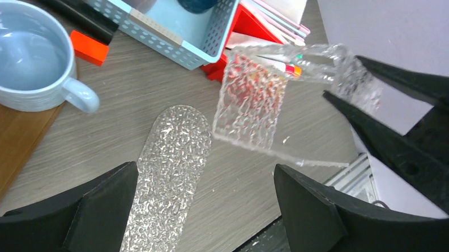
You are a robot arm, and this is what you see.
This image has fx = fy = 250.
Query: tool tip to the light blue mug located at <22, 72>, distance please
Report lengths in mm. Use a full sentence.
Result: From the end effector fingertips to the light blue mug located at <22, 72> it is 290 mm.
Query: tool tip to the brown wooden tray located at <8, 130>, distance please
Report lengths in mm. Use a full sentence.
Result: From the end effector fingertips to the brown wooden tray located at <8, 130> it is 278 mm.
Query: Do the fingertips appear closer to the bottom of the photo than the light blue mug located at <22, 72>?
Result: Yes.
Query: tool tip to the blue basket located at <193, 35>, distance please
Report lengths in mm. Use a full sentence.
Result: From the end effector fingertips to the blue basket located at <193, 35> it is 376 mm.
